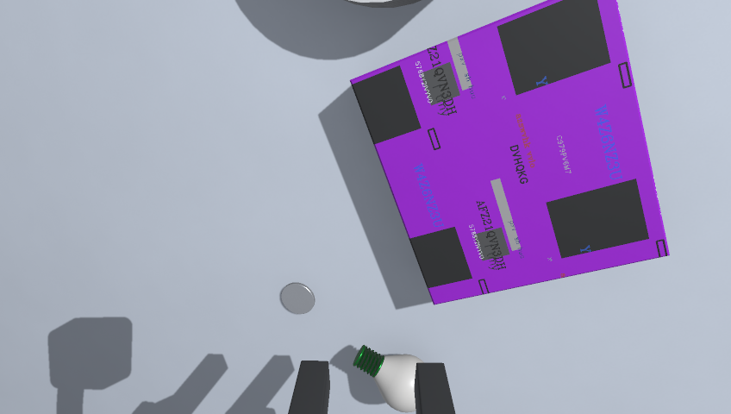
Query: What's the camera depth reading for the coin at (297, 297)?
Result: 0.231 m
Query: What's the camera depth reading for the bulb at (390, 376)?
Result: 0.211 m
Query: What's the camera depth reading for the box at (517, 151)?
Result: 0.164 m
